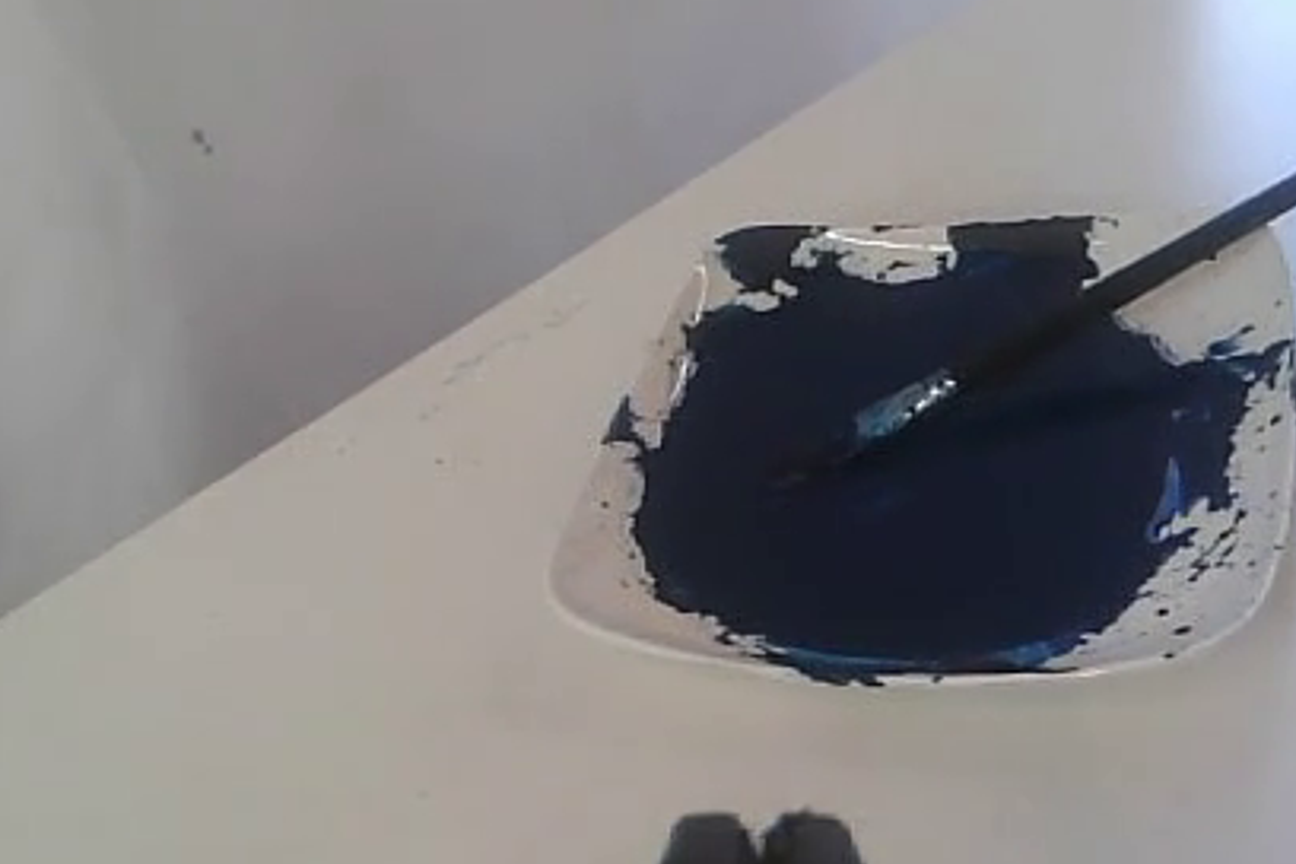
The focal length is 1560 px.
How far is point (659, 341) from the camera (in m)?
0.597
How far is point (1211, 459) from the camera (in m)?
0.507
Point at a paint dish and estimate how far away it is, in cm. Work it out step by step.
Pixel: (1091, 519)
Endpoints: (597, 463), (1295, 438)
Size in pixels = sqrt((1295 - 597)**2 + (463 - 438)**2) = 698 px
Real size ~ 23.2 cm
Depth = focal length * real size / size in pixels = 1560 * 23.2 / 698 = 51.9 cm
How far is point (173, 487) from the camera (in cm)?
68.5
